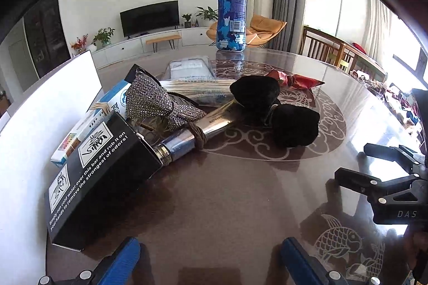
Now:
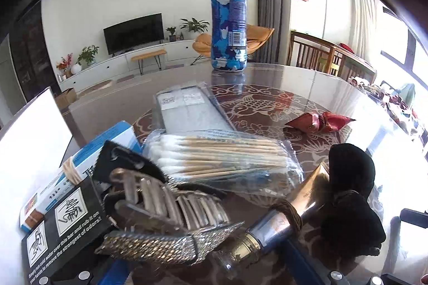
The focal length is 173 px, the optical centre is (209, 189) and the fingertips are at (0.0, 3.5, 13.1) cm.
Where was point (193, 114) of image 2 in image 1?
[191, 72]
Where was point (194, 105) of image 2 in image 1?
[194, 68]
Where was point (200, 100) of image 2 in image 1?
[199, 66]
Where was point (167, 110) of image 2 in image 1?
[175, 70]
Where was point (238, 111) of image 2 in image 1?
[228, 73]
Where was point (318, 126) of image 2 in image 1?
[286, 82]
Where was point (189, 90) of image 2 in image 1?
[194, 60]
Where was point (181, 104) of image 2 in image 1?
[185, 67]
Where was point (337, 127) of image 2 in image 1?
[306, 86]
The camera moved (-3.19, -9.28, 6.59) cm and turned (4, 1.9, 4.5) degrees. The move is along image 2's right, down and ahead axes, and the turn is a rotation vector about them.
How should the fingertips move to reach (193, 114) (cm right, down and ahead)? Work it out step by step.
Same point in image 1: (191, 72)
Lens distortion: too large to triangulate
Depth ≈ 19.7 cm
Right of the camera ≈ -2.1 cm
Down from the camera ≈ -9.3 cm
Offset = (right, down, depth) - fingertips = (-2.1, -9.3, 19.7) - (0.0, 3.5, 13.1) = (-2.1, -12.8, 6.6) cm
If I closed now, would that point be between the fingertips? no
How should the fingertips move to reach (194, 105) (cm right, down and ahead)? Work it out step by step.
Same point in image 1: (194, 68)
Lens distortion: too large to triangulate
Depth ≈ 21.0 cm
Right of the camera ≈ -2.0 cm
Down from the camera ≈ -11.3 cm
Offset = (right, down, depth) - fingertips = (-2.0, -11.3, 21.0) - (0.0, 3.5, 13.1) = (-2.0, -14.8, 7.9) cm
If I closed now, would that point be between the fingertips? no
